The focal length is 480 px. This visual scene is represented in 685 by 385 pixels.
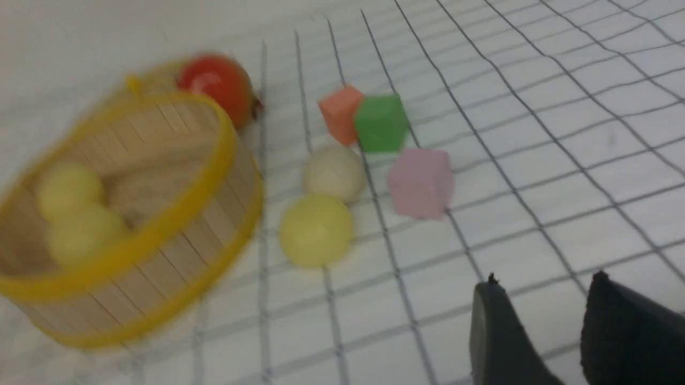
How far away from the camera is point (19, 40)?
0.68 meters

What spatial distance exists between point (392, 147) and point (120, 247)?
220 mm

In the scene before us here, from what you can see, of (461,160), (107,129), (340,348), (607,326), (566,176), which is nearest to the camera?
(607,326)

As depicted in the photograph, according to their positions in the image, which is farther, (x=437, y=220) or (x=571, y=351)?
(x=437, y=220)

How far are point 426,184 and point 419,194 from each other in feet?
0.04

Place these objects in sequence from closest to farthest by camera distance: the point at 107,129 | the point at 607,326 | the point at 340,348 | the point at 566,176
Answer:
the point at 607,326 < the point at 340,348 < the point at 566,176 < the point at 107,129

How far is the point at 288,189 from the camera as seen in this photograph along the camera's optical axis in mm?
422

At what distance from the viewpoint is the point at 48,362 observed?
383 millimetres

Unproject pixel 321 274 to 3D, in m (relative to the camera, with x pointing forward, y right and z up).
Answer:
(0.338, -0.022, -0.051)

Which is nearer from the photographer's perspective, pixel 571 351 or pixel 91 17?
pixel 571 351

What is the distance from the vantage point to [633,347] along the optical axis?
88 millimetres

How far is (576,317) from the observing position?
252 mm

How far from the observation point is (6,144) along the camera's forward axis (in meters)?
0.73

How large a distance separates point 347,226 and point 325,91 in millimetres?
237

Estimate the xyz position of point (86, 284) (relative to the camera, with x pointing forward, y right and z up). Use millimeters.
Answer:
(320, -175, -55)

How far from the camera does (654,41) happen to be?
40.2cm

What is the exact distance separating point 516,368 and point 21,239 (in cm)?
46.8

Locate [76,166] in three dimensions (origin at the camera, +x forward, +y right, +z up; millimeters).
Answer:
(443, -250, 32)

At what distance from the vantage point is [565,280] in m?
0.27

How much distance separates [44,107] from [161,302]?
1.838 ft

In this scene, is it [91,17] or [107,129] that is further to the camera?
[91,17]

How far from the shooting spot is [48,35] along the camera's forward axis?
2.215 ft

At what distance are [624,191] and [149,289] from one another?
0.32 metres
